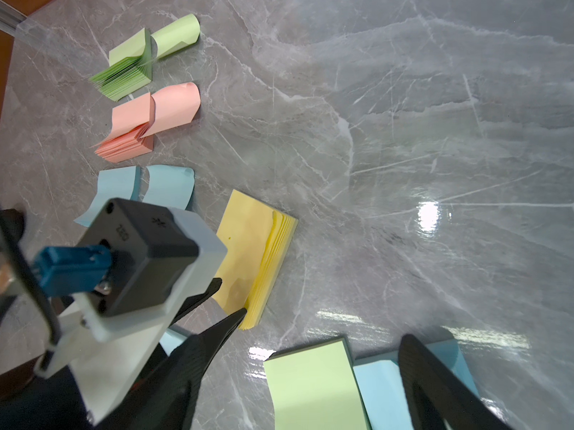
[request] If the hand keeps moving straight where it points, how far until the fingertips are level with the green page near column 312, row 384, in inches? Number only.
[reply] 2.2
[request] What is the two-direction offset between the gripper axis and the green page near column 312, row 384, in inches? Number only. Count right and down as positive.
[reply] [0.3, 4.8]
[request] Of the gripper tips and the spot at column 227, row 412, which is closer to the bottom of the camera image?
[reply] The spot at column 227, row 412.
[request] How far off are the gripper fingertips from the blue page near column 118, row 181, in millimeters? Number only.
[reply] 345
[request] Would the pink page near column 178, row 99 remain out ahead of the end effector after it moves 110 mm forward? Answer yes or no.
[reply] Yes.
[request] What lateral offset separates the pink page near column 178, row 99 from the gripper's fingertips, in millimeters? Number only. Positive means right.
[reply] -157
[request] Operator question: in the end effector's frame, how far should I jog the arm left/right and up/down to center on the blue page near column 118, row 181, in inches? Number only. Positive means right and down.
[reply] [-9.7, 1.0]
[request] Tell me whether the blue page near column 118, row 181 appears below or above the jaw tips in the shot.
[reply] Above.
